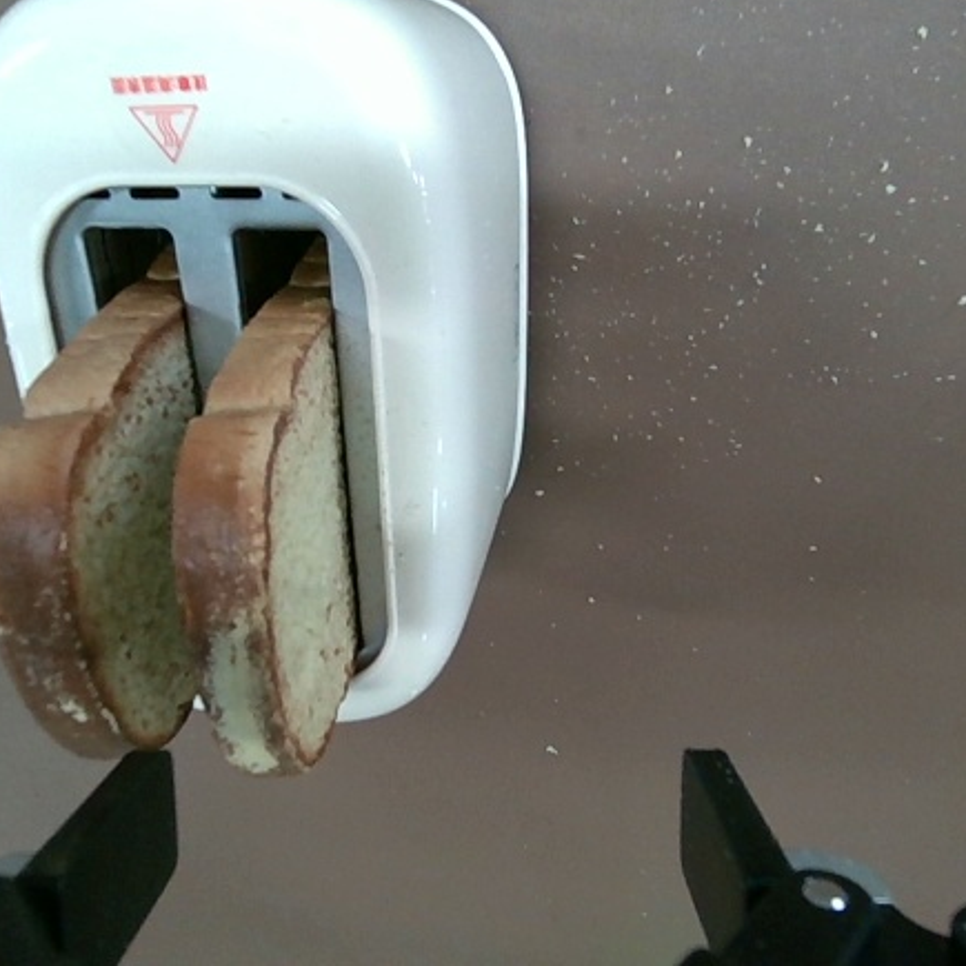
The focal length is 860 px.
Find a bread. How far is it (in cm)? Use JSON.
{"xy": [74, 478], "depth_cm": 17.8}
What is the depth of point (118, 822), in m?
0.127
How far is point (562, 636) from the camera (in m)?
0.444
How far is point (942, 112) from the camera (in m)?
0.325
